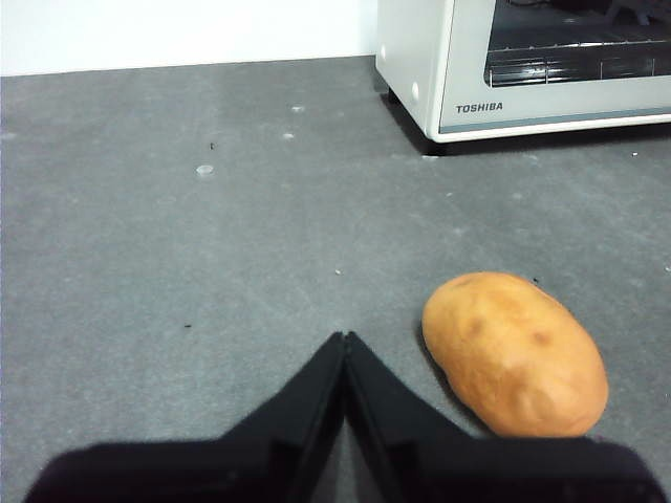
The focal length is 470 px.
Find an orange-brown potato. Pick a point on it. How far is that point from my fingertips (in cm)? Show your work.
Where the fingertips would meet: at (347, 366), depth ≈ 12.3 cm
Orange-brown potato: at (516, 353), depth ≈ 19.5 cm
Ahead = object depth - fingertip depth = 19.5 - 12.3 = 7.2 cm
Right of the fingertips ≈ 7.0 cm
Down from the fingertips ≈ 1.2 cm
Distance = √(ahead² + right² + down²) = √(7.2² + 7.0² + 1.2²) = 10.1 cm
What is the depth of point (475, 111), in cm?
40.3
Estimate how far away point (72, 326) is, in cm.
27.6
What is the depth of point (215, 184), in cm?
40.6
